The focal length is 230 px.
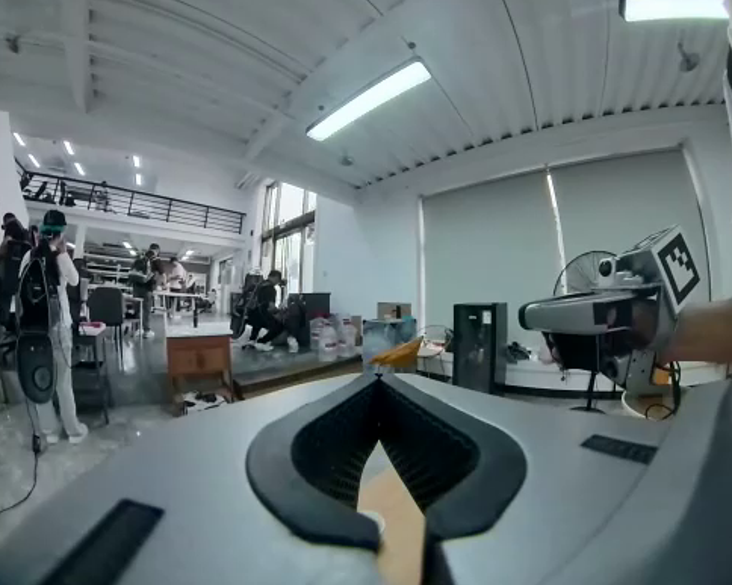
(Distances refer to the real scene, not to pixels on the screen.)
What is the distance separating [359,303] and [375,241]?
3.683 feet

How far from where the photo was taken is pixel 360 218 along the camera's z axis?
3923 millimetres

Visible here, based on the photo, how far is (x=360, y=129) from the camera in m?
2.125

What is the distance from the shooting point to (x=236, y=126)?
1954 mm

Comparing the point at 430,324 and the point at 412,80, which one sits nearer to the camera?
the point at 412,80

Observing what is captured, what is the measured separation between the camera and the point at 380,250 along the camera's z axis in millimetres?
3645

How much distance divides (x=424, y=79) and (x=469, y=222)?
2031mm

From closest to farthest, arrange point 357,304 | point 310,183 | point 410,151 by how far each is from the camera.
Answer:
point 410,151
point 310,183
point 357,304

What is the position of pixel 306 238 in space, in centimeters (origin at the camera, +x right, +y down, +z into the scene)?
(-156.9, -138.7, 567.8)

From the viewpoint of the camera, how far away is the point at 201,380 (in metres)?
2.189

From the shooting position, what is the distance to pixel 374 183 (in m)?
3.584

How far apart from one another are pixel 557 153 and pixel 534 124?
432 millimetres

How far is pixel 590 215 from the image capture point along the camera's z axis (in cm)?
172.6

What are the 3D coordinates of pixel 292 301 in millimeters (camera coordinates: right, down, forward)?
(-1195, 164, 3656)

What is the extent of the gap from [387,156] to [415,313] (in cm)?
226.6

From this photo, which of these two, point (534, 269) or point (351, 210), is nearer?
point (534, 269)

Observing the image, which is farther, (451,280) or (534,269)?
(451,280)

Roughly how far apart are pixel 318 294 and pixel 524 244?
320.7 cm

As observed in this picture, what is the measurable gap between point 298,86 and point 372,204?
238.9cm

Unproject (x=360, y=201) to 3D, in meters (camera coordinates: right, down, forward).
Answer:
(-0.112, -1.654, 3.902)

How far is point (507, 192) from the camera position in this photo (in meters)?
2.367

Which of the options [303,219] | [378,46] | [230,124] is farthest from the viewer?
[303,219]

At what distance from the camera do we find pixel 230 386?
231.6 centimetres
